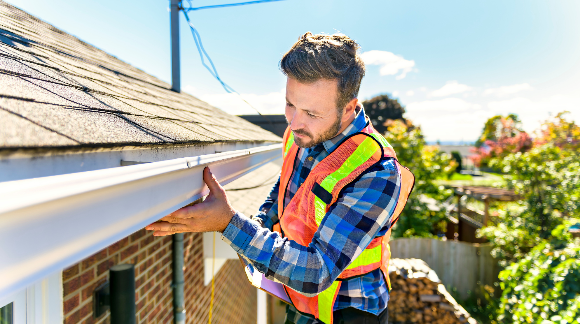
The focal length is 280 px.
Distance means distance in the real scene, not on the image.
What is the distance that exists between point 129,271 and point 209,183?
3.98 feet

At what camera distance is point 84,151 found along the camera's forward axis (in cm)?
65

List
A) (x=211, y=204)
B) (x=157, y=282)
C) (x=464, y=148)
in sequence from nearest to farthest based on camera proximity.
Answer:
1. (x=211, y=204)
2. (x=157, y=282)
3. (x=464, y=148)

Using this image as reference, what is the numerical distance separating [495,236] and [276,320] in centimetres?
604

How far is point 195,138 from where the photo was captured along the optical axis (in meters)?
1.30

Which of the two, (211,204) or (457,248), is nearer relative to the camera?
(211,204)

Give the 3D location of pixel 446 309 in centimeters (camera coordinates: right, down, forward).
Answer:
(279, 263, 499)

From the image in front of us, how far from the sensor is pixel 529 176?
6.15m

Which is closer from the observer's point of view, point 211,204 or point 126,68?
point 211,204

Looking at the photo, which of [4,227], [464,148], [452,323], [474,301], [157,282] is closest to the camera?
[4,227]

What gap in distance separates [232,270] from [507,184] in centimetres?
672

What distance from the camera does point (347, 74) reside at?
4.41 ft

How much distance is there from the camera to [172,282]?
2.73 meters

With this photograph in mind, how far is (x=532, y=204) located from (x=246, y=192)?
249 inches

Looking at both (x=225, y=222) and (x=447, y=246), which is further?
(x=447, y=246)

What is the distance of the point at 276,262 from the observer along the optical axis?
106 cm

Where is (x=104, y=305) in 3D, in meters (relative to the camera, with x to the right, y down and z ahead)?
(-1.20, 0.93, 1.80)

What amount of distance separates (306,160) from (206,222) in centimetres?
76

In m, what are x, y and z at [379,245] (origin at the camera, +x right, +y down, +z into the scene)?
(0.46, 0.44, 1.46)

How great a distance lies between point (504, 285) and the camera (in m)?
5.11

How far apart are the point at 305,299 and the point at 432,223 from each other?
8692mm

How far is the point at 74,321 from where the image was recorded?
1.61m

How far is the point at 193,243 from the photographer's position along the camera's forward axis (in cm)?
328
